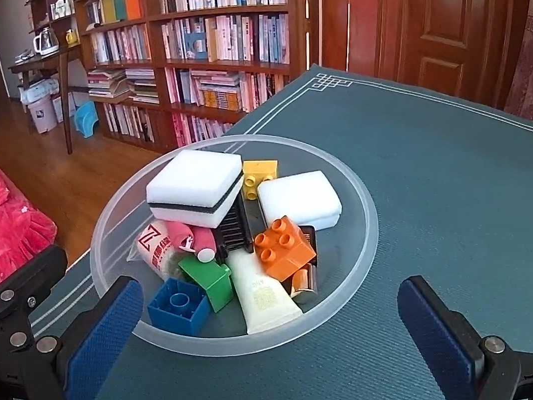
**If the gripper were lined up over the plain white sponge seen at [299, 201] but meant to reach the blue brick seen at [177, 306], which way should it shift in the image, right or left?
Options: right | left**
left

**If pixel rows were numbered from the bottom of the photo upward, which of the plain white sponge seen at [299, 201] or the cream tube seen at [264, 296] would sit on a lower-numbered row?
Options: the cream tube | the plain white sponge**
the cream tube

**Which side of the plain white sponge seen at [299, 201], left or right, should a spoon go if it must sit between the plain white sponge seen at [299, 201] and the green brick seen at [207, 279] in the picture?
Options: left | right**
left

